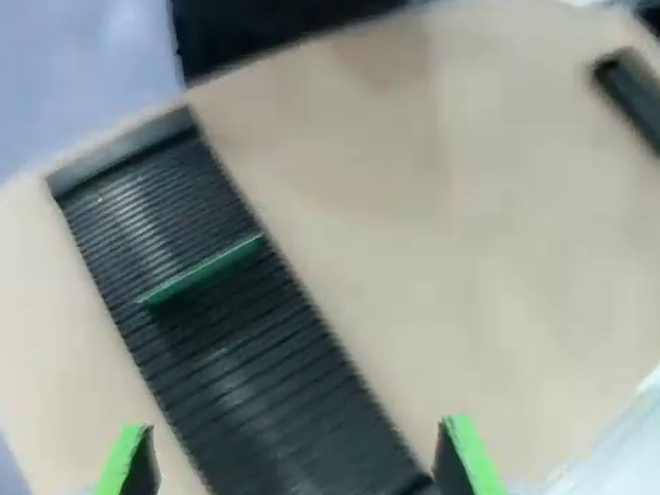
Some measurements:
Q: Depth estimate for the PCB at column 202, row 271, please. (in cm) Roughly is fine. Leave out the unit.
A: 46
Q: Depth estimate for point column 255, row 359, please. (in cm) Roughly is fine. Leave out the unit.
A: 46
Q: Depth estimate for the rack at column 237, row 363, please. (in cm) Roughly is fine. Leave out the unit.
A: 45
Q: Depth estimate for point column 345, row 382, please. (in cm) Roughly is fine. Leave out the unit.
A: 46
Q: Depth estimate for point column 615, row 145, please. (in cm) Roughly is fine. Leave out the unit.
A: 65
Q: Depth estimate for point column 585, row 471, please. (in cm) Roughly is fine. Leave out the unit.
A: 61
